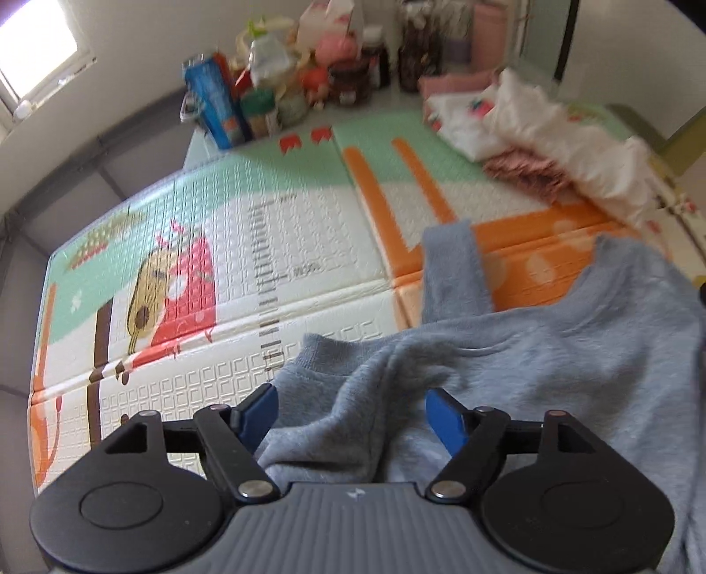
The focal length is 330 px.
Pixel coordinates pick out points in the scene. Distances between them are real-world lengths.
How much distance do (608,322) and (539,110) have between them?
269 mm

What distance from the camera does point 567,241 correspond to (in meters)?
0.309

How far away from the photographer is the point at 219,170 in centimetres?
42.0

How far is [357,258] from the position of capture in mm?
326

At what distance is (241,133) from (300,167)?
0.442ft

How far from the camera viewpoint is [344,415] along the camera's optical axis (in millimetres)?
204

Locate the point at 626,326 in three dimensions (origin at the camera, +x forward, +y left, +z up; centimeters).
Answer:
(21.9, -24.0, -1.6)

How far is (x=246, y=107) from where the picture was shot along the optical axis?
1.316 ft

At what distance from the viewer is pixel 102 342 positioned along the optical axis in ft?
1.082

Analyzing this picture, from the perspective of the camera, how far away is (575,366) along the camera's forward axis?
0.199 meters

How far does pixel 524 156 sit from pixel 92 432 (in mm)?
610

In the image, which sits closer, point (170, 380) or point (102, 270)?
point (170, 380)

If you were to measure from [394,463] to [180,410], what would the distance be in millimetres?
207

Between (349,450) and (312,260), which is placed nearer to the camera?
(349,450)

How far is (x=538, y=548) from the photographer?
0.037 metres

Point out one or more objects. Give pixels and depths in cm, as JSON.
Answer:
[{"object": "grey sweatshirt", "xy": [552, 367], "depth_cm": 19.9}, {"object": "patterned play mat", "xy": [309, 247], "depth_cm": 33.9}]

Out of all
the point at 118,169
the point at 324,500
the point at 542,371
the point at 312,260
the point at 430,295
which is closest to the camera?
the point at 324,500

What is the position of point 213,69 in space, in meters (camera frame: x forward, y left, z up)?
(0.327, 0.192, 0.322)
